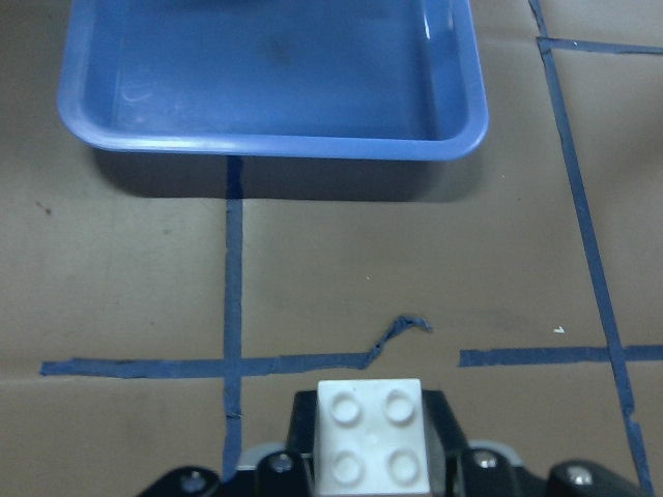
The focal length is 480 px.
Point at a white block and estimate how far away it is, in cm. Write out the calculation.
Location: (369, 425)
Edge pixels: (316, 438), (424, 437)
Size in pixels = √((424 - 316)² + (438 - 437)²) = 108 px
Actual size ≈ 3.1 cm
Distance = focal length × actual size / size in pixels = 480 × 3.1 / 108 = 13.8 cm
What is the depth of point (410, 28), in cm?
37.1
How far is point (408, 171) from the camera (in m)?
0.329
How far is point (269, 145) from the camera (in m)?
0.283
